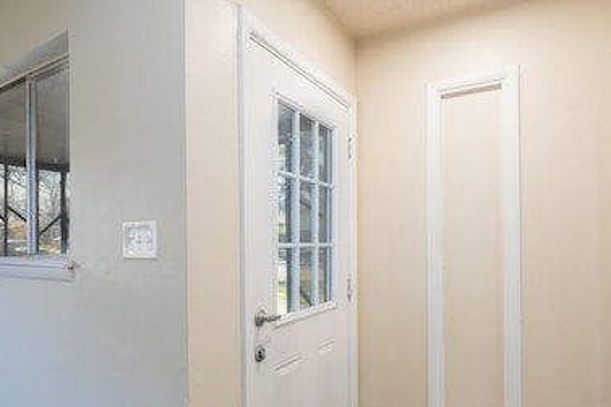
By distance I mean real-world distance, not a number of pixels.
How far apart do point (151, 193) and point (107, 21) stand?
635 millimetres

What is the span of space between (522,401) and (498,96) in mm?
1409

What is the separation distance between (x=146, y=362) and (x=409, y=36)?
6.52ft

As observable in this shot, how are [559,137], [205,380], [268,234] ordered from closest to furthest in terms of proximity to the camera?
[205,380], [268,234], [559,137]

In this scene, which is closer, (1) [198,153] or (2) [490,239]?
(1) [198,153]

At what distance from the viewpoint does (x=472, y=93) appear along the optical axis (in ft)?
6.72

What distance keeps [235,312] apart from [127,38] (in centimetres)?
97

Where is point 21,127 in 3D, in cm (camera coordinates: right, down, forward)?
(-133, -35, 184)

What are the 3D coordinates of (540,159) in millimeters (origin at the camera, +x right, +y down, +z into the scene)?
(1037, -180, 1881)

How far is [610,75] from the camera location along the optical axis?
1.79 meters

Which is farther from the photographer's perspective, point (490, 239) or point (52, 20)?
point (490, 239)

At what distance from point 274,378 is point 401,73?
1.65m

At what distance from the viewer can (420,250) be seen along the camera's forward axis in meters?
2.08

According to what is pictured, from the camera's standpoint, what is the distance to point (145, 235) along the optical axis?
1.23 meters

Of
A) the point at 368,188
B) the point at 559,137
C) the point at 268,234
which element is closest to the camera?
the point at 268,234

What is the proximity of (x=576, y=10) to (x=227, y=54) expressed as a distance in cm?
154

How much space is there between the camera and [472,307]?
1961mm

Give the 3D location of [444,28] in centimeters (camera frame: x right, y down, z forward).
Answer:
(68, -85, 213)

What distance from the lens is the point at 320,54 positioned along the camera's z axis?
1.98m

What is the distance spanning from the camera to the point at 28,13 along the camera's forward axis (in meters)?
1.65

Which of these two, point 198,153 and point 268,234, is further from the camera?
point 268,234

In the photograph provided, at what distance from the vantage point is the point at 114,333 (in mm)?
1267

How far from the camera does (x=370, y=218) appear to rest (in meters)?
2.23
